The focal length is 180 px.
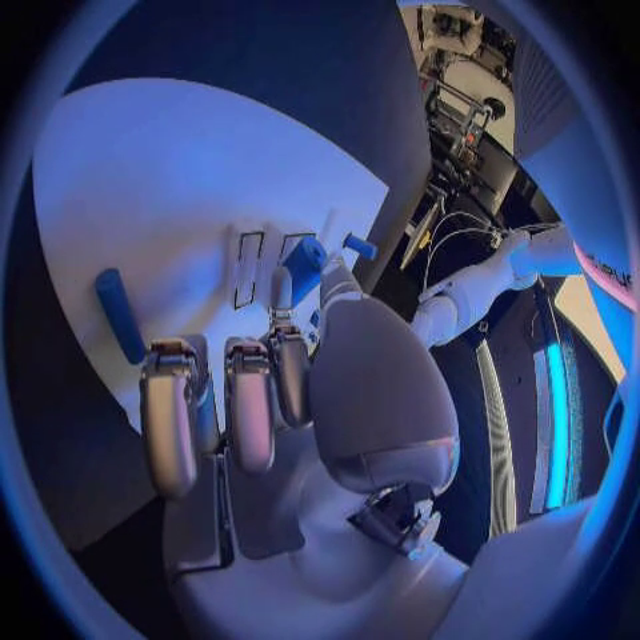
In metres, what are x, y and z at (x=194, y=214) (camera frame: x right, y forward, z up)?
(-0.070, 0.082, 0.049)

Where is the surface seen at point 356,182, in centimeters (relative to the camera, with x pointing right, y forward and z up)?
(5.0, 18.9, 13.4)

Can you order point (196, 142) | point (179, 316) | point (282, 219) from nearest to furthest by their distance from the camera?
point (196, 142), point (179, 316), point (282, 219)

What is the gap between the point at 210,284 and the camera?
0.118 metres

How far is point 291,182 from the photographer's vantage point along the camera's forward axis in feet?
0.407

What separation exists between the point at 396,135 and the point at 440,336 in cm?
30.5

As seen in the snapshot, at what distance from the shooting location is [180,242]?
8.4cm

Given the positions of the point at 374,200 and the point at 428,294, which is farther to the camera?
the point at 428,294

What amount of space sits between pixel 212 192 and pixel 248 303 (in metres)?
0.081

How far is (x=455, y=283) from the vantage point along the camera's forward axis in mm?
331

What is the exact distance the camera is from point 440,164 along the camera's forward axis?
1.364 ft

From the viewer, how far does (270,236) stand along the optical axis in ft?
0.404

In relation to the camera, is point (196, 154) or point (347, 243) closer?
point (196, 154)

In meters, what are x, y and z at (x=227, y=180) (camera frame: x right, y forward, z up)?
(-0.052, 0.087, 0.066)

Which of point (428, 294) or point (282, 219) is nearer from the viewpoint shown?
point (282, 219)

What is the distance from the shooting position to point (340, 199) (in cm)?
18.6

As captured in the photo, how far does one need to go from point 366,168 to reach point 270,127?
0.482 ft

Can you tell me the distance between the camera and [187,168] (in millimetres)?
65

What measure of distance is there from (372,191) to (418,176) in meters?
0.279

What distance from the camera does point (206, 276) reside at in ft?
0.368

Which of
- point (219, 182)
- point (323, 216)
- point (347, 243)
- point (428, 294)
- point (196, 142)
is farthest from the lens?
point (428, 294)

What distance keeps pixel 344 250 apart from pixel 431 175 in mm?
532
